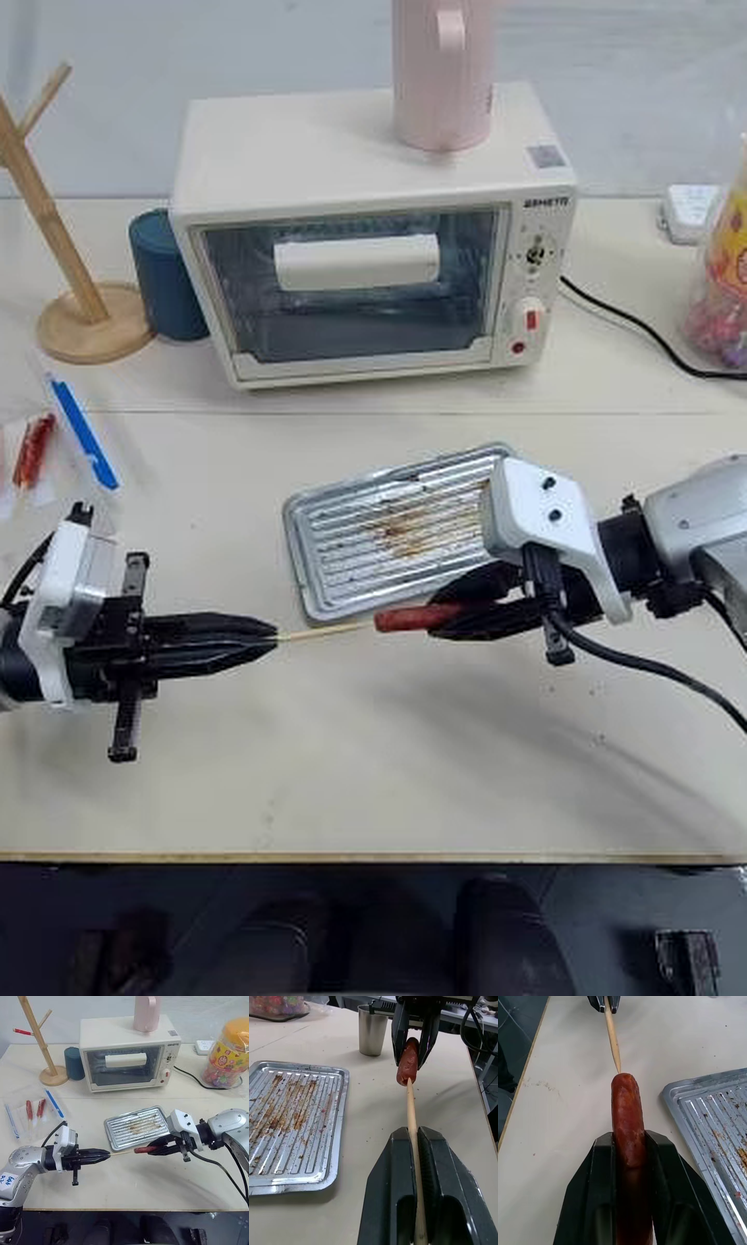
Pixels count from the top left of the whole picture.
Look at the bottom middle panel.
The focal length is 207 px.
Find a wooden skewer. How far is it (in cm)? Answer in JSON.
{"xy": [410, 1110], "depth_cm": 11.8}
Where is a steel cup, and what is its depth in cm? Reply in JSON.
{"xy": [373, 1030], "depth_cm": 39.5}
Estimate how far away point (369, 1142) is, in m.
0.23
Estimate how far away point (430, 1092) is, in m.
0.35
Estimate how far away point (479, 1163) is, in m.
0.24
